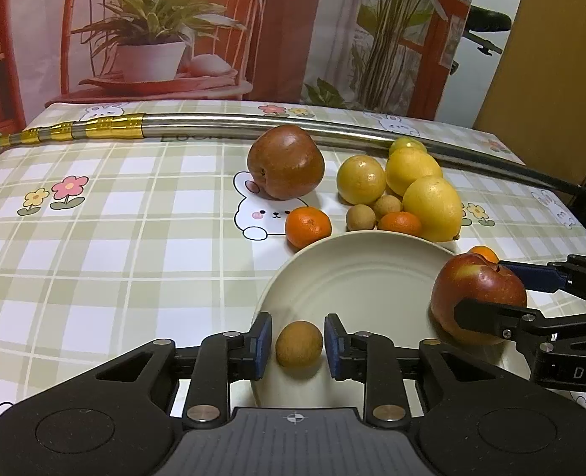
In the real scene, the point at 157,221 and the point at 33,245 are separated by 116 mm, point to point.
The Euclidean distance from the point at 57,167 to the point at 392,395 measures 373 mm.
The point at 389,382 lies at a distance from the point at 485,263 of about 144 mm.
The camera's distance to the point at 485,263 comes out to 175 mm.
